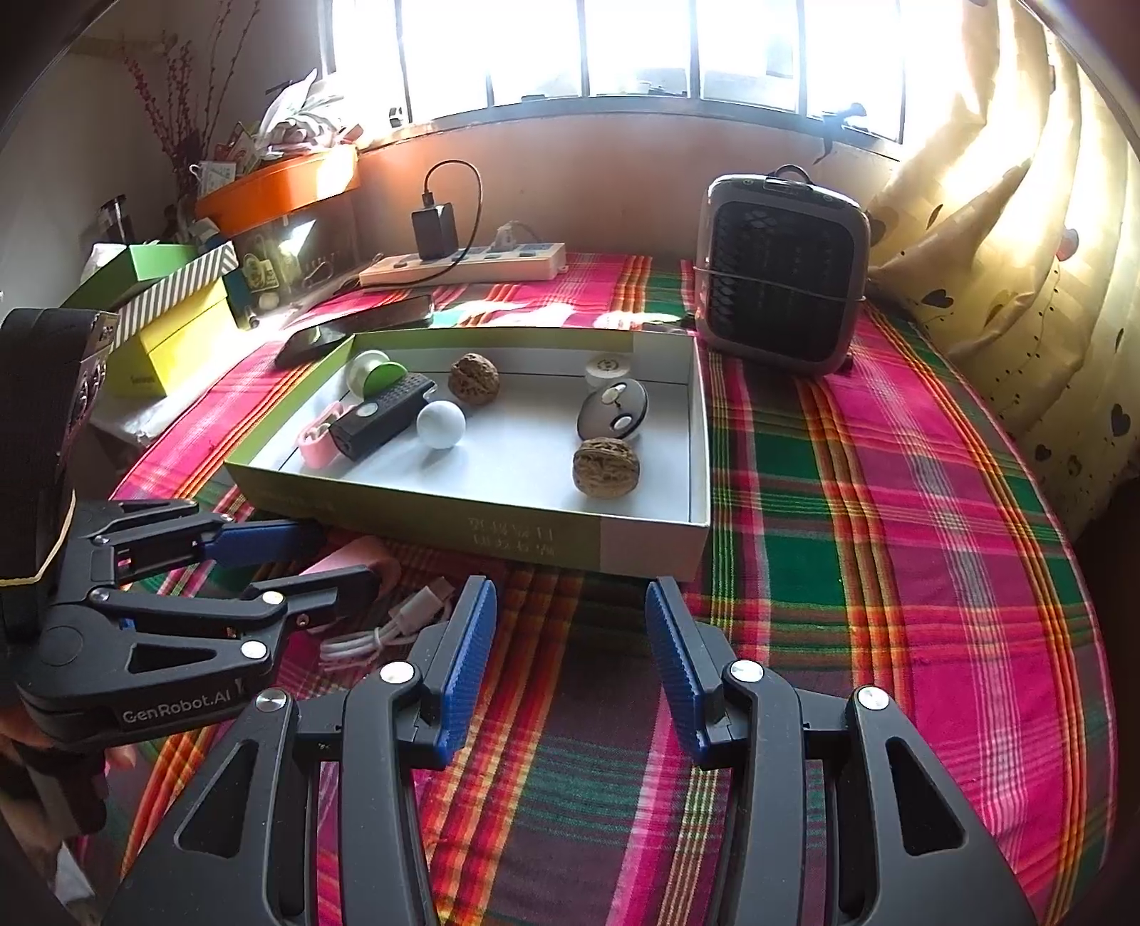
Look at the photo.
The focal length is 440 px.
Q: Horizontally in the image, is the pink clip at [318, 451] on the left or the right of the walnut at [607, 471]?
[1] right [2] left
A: 2
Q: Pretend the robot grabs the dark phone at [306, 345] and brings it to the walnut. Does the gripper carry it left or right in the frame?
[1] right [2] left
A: 1
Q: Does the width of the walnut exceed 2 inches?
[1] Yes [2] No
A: 2
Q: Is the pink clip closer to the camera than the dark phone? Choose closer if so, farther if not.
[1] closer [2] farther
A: 1
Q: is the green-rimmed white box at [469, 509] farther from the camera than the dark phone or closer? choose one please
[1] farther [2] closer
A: 2
